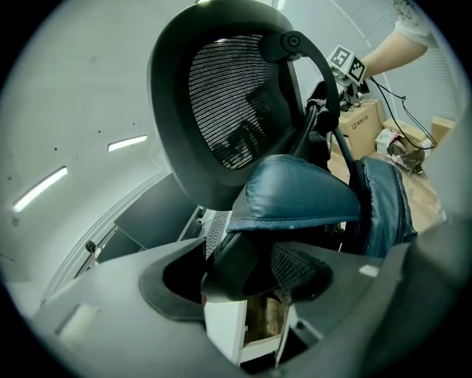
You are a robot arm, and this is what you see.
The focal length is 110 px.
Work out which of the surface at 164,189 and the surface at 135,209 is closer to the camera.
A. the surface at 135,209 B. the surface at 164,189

A

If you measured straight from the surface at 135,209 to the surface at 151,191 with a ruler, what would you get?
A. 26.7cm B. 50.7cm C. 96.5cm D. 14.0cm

D

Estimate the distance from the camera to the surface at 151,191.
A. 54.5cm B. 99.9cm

A

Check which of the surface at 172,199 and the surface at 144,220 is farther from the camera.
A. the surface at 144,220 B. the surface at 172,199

B

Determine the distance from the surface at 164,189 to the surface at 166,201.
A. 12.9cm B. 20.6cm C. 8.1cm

C

